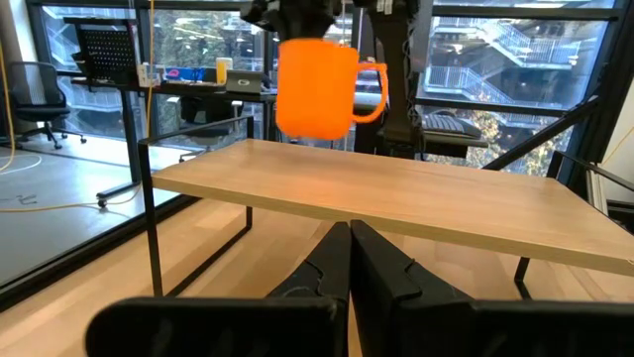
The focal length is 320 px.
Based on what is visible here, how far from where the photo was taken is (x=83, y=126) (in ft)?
12.02

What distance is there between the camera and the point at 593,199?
601 millimetres

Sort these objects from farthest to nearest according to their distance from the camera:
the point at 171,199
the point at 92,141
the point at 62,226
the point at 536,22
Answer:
the point at 92,141 → the point at 536,22 → the point at 62,226 → the point at 171,199

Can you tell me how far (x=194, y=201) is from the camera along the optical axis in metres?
0.60

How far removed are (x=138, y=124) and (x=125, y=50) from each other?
978 mm

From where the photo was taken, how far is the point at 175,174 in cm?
30.0

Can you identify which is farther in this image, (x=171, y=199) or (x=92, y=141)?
(x=92, y=141)

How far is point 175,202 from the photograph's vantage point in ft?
1.86

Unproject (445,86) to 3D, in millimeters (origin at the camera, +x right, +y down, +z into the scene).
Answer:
(1099, -834, 2797)

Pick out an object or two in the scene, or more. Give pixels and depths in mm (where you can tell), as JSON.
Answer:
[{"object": "mug", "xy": [316, 88]}, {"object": "shelf board", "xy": [416, 202], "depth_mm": 277}]

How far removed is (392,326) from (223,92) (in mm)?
2090

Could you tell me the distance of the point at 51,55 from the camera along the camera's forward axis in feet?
10.78

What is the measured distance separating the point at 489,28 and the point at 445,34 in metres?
0.34

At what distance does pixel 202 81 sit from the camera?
2.25 metres

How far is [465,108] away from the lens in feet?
9.24

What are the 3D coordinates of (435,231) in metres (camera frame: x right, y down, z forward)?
(0.085, 0.036, 0.236)

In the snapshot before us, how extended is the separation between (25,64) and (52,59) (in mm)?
282
